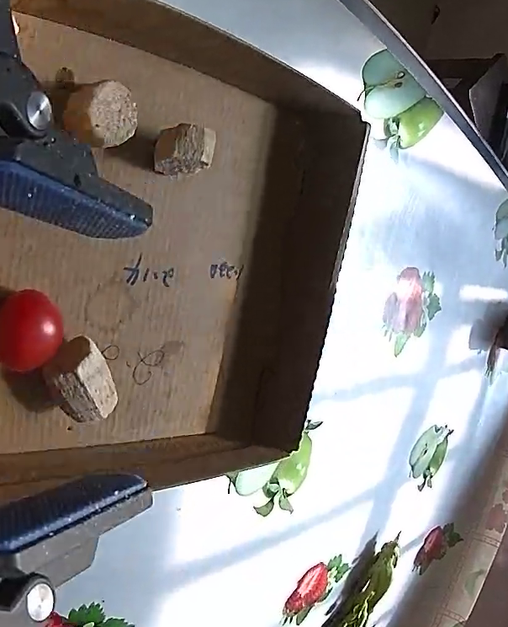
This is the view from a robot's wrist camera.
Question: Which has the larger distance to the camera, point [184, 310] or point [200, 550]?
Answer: point [200, 550]

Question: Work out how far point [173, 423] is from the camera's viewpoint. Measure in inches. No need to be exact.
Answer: 11 in

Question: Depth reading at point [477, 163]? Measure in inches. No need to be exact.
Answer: 16 in

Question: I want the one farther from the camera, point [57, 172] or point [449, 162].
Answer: point [449, 162]

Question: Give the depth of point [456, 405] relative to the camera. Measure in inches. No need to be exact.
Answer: 21 in

